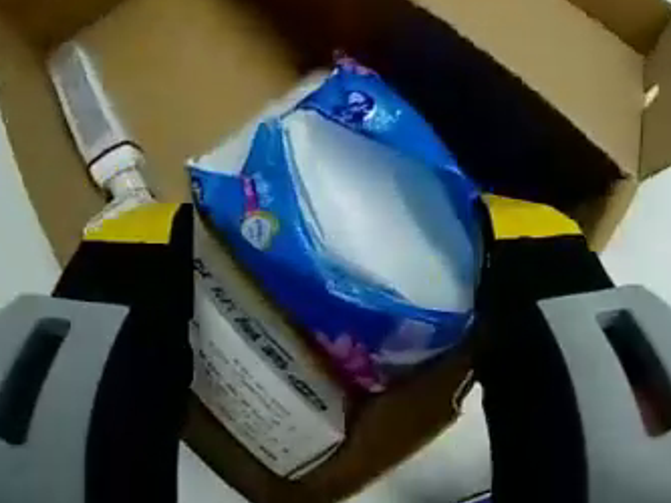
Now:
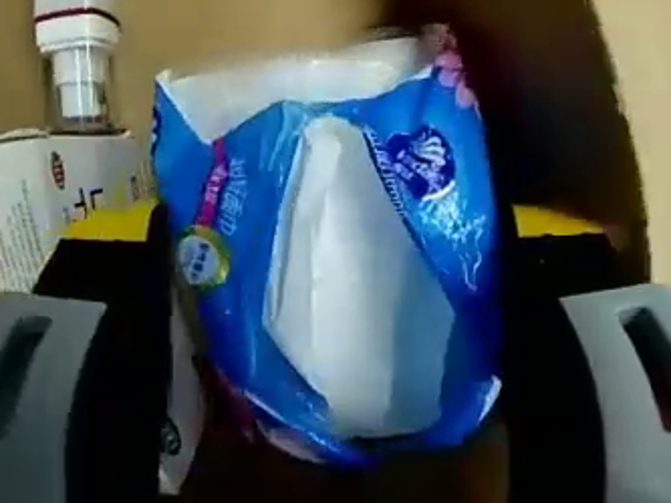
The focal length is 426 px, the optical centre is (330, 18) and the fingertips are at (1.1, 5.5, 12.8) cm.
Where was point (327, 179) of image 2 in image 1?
[304, 135]
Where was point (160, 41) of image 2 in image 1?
[172, 151]
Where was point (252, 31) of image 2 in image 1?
[226, 115]
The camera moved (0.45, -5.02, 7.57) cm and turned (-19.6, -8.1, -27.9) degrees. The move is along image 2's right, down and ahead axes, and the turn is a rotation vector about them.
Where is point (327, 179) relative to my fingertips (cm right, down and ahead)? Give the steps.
Match in image 1: (304, 135)
Lens distortion: small
With the camera's turn undone = (304, 135) rotated by (19.6, 8.1, 27.9) degrees = (347, -19)
Disparity in y = -19 - 179 = -198 px
Pixels from centre = -19 - 18 = -37 px
Depth = (focal length * move down - pixels from centre * move ahead) / disparity = (426 * (-5.02) - (-37) * 7.57) / (-198) = (-2138.52 - (-280.09)) / (-198) = -1858.43 / (-198) = 9.4 cm
Right of the camera: about -0.1 cm
Down from the camera: about 3.7 cm
From the fingertips = (right, down, depth) - fingertips = (-0.1, 3.7, 9.4) - (1.1, 5.5, 12.8) = (-1.2, -1.8, -3.4) cm
Between the fingers? maybe
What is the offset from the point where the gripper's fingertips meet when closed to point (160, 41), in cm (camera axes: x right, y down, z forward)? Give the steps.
Match in image 1: (172, 151)
Lens distortion: noticeable, but triangulation still works here
With the camera's turn undone = (172, 151) rotated by (19.6, 8.1, 27.9) degrees = (231, -65)
Disparity in y = -65 - 41 = -106 px
Pixels from centre = -65 - 18 = -83 px
Depth = (focal length * move down - pixels from centre * move ahead) / disparity = (426 * (-5.02) - (-83) * 7.57) / (-106) = (-2138.52 - (-628.31)) / (-106) = -1510.21 / (-106) = 14.2 cm
Right of the camera: about -6.0 cm
Down from the camera: about 0.8 cm
From the fingertips = (right, down, depth) - fingertips = (-6.0, 0.8, 14.2) - (1.1, 5.5, 12.8) = (-7.1, -4.7, 1.4) cm
Between the fingers? no
